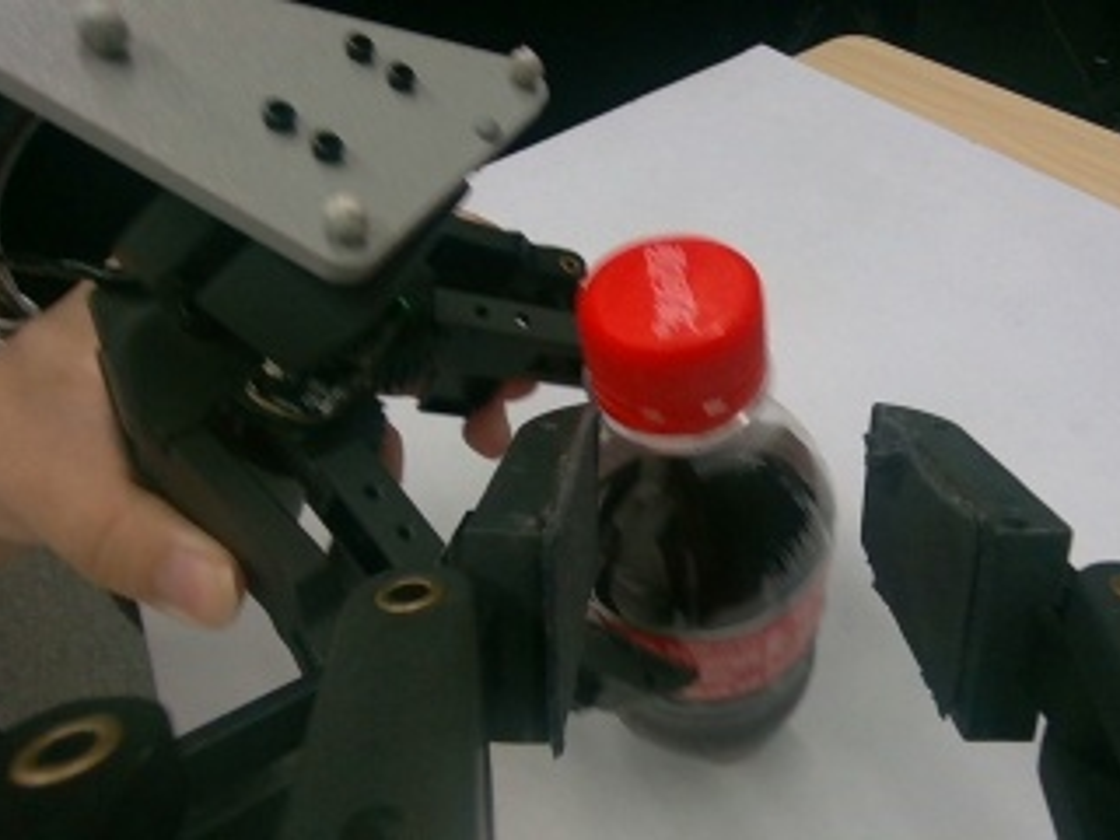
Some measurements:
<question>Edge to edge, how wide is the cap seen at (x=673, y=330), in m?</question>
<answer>About 0.029 m across.</answer>
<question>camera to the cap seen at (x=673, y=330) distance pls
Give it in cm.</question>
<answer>Around 11.8 cm.</answer>
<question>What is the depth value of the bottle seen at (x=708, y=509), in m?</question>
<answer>Estimated at 0.137 m.</answer>
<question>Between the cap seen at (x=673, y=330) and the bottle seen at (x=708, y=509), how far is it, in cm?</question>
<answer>Best guess: 3.6 cm.</answer>
